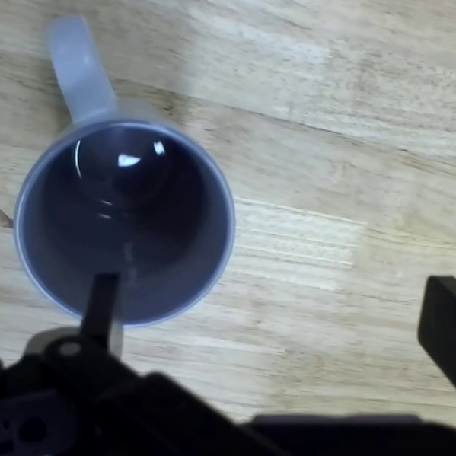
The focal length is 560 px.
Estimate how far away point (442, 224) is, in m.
0.368
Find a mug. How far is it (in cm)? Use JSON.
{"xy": [125, 207], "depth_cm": 31.7}
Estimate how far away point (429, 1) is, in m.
0.316
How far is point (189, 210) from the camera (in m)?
0.275
